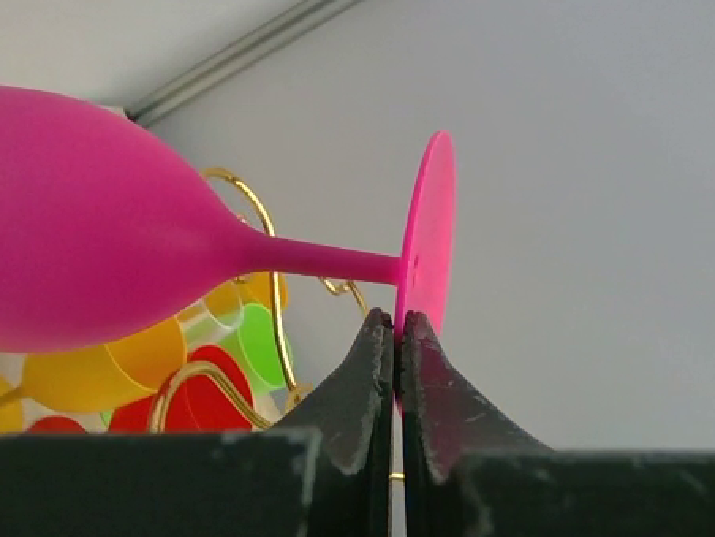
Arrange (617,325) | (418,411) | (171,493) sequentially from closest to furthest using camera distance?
(171,493)
(418,411)
(617,325)

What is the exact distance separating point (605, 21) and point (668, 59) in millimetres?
88

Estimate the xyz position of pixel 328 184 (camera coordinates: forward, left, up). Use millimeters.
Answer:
(843, 39, 114)

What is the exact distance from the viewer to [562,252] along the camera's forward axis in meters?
0.778

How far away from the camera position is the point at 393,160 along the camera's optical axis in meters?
0.814

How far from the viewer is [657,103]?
28.08 inches

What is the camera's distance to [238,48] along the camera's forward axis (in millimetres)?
817

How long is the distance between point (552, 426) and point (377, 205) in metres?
0.382

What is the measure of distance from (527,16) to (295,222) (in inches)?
15.96

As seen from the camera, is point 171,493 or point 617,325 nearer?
point 171,493

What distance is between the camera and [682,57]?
696mm

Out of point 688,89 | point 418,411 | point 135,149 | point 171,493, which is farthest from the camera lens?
point 688,89

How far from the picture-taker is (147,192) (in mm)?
161

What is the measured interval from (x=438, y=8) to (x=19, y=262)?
0.714 m

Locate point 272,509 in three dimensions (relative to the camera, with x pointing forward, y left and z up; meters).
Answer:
(0.033, 0.004, -0.012)

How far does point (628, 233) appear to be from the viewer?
75.1 cm

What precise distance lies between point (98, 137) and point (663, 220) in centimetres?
72.6

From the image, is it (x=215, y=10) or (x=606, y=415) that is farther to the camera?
(x=606, y=415)

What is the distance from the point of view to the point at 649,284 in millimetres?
756

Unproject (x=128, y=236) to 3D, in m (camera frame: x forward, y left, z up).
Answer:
(0.157, 0.056, 0.008)

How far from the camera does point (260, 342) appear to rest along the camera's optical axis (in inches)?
23.26

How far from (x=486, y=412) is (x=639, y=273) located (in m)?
0.751

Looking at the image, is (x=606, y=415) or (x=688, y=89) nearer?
(x=688, y=89)
